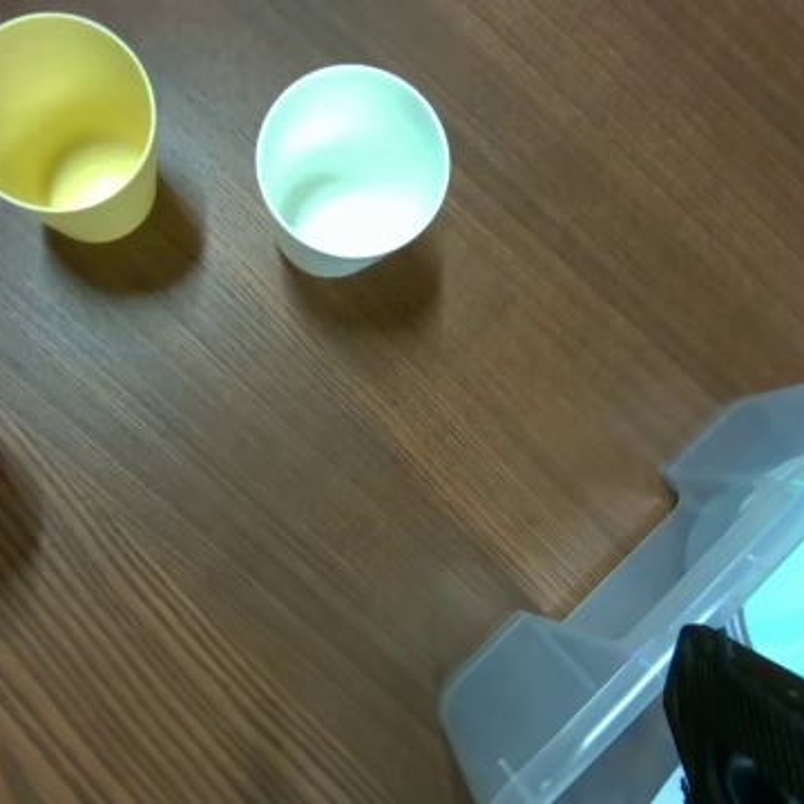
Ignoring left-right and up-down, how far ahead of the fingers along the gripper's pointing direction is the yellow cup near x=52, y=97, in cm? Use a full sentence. Along the tool axis, the yellow cup near x=52, y=97 sits beyond the tool tip by 28 cm.
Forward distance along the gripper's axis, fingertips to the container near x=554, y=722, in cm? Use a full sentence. The approach depth from the fingertips to the container near x=554, y=722 is about 10 cm.
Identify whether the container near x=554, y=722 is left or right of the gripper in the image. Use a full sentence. To line up with the container near x=554, y=722, the gripper must shift right.
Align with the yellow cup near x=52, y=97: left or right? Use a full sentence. The side of the gripper that the yellow cup near x=52, y=97 is on is the left.
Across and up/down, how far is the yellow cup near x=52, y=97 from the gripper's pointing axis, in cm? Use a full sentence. The alignment correction needed for the yellow cup near x=52, y=97 in the tool frame is 12 cm left and 5 cm up.
